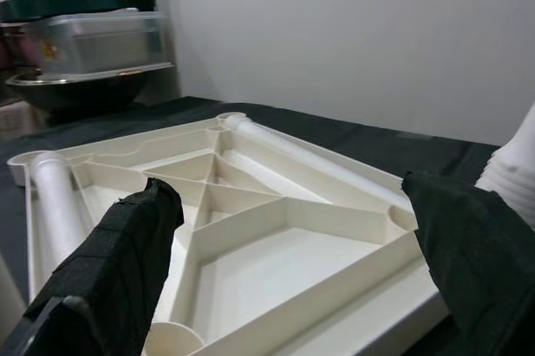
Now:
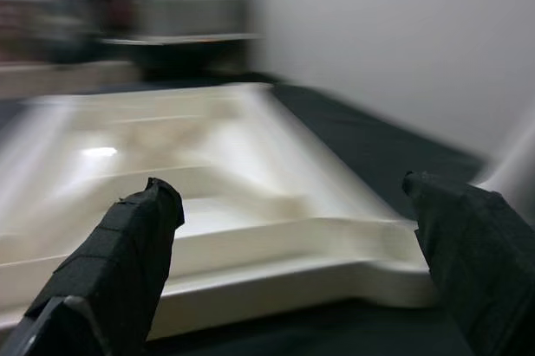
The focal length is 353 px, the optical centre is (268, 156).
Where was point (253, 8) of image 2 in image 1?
[163, 39]
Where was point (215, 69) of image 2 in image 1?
[135, 101]
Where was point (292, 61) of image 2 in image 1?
[214, 84]
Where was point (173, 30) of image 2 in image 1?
[89, 68]
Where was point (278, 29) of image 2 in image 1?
[194, 56]
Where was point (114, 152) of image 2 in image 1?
hidden
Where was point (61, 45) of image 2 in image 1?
out of view
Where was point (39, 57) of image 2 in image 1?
out of view
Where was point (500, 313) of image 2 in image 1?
on the gripper
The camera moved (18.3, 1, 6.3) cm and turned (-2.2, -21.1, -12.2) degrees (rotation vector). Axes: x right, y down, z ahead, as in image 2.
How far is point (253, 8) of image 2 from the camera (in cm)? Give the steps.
In image 1: (163, 39)
Lens distortion: small
Without the rotation = (163, 39) rotated by (2.2, 21.1, 12.2) degrees = (323, 21)
Parallax in x = 323 − 253 = 70 px
Pixels from centre = 323 − 268 = 55 px
Depth = (focal length × move right − pixels from centre × move ahead) ÷ parallax = (353 × 18.3 − 55 × 6.3) ÷ 70 = (6459.9 − 346.5) ÷ 70 = 6113.4 ÷ 70 = 87.3 cm
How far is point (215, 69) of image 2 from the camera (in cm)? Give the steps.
In image 1: (135, 101)
Lens distortion: small
Without the rotation = (135, 101) rotated by (2.2, 21.1, 12.2) degrees = (284, 79)
Parallax in x = 284 − 215 = 69 px
Pixels from centre = 284 − 268 = 16 px
Depth = (focal length × move right − pixels from centre × move ahead) ÷ parallax = (353 × 18.3 − 16 × 6.3) ÷ 69 = (6459.9 − 100.8) ÷ 69 = 6359.1 ÷ 69 = 92.2 cm
